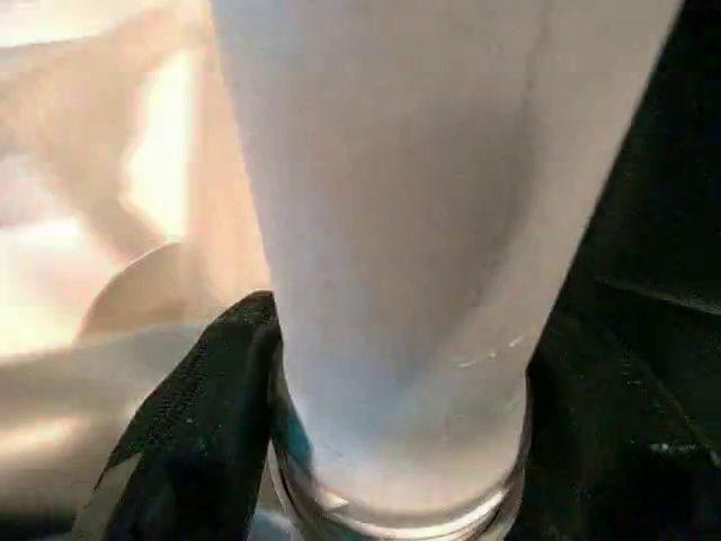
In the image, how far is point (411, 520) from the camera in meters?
0.08

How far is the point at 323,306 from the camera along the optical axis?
0.06 metres

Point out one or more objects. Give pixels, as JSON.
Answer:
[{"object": "round collar", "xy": [397, 530]}]

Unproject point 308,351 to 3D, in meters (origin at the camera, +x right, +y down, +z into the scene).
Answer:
(-0.008, 0.012, 0.067)

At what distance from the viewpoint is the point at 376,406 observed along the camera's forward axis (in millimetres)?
66

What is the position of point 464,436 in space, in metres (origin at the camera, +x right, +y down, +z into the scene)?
(0.016, 0.026, 0.071)

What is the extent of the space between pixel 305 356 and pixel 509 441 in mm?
39

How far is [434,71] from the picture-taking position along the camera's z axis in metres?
0.04

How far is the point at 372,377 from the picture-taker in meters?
0.06

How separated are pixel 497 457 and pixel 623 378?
24 mm

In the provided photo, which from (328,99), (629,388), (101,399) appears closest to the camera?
(328,99)

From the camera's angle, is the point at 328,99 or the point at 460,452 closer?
the point at 328,99

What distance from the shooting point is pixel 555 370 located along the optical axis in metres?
0.07

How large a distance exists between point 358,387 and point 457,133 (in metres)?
0.04

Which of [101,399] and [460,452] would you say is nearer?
[460,452]

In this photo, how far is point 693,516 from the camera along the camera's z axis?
0.06 m

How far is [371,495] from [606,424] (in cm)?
3.9

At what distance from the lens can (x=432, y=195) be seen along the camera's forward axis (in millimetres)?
49
